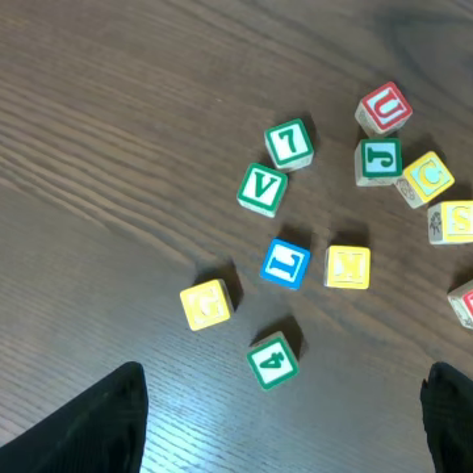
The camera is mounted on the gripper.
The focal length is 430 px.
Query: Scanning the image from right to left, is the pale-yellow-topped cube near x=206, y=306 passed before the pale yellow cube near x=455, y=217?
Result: no
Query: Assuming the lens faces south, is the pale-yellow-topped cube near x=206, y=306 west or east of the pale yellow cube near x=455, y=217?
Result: east
